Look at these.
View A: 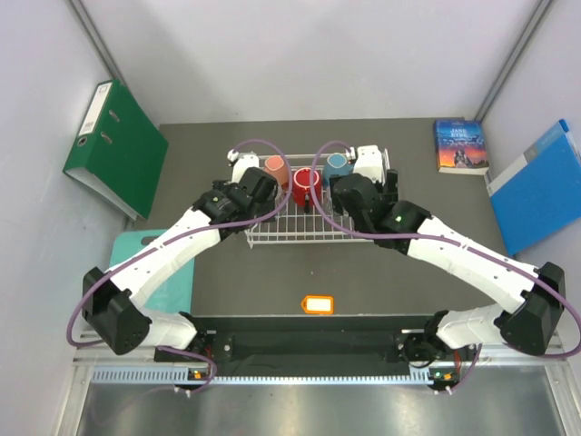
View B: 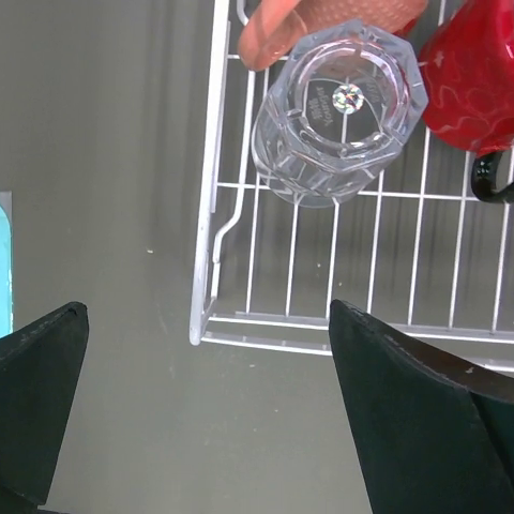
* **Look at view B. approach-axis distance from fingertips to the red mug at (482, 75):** 11.4 centimeters
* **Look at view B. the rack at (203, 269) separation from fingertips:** 4.5 centimeters
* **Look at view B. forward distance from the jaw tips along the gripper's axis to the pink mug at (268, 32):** 13.8 centimeters
